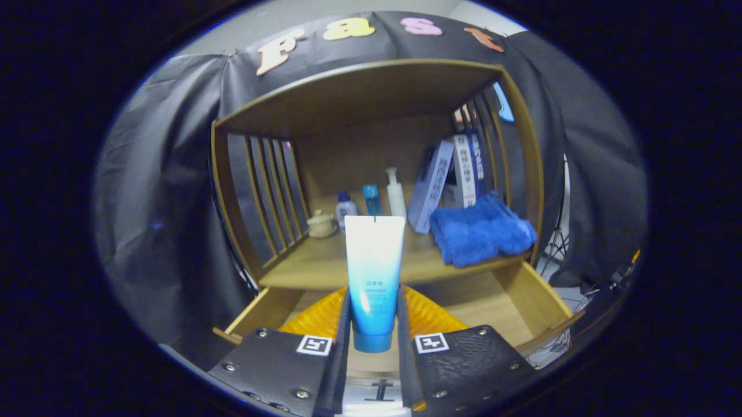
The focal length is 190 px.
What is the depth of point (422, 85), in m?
0.280
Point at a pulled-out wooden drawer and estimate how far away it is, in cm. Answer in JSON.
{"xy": [493, 301], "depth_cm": 29.8}
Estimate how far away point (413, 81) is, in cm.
26.4
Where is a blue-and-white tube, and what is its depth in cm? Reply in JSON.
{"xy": [374, 273], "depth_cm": 11.9}
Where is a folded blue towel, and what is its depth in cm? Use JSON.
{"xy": [482, 229], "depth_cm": 28.1}
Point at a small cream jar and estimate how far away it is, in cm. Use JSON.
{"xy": [322, 224], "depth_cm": 54.1}
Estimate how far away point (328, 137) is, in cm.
55.9
